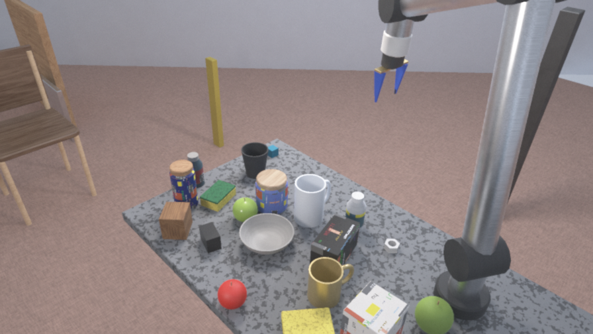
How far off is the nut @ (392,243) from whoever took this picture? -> 1043mm.
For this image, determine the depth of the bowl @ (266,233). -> 1064mm.
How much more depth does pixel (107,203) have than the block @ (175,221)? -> 1578mm.
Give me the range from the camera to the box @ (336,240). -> 954mm.
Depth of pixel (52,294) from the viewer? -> 2024mm.
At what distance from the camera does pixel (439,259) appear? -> 1014mm.
